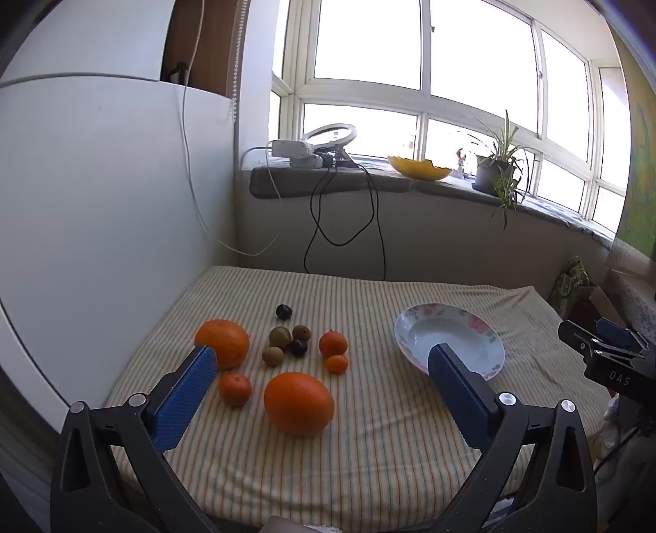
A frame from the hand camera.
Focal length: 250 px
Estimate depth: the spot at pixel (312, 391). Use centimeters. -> Approximately 21.9 centimeters.
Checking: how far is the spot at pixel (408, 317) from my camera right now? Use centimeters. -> It's 36.8 centimeters away.
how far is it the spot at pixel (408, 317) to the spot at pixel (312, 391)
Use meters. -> Looks like 0.209 meters.
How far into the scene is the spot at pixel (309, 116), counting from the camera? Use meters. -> It's roughly 1.182 meters from the lens.
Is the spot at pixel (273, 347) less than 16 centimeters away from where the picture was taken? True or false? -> false
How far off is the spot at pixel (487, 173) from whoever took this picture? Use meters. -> Looks like 0.550 meters.
